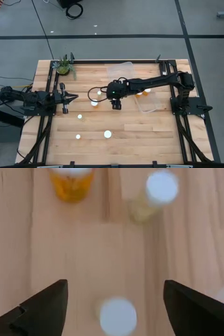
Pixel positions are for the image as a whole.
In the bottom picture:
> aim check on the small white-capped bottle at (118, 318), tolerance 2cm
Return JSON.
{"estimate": false}
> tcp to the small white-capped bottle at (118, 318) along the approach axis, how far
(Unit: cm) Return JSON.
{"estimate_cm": 2.2}
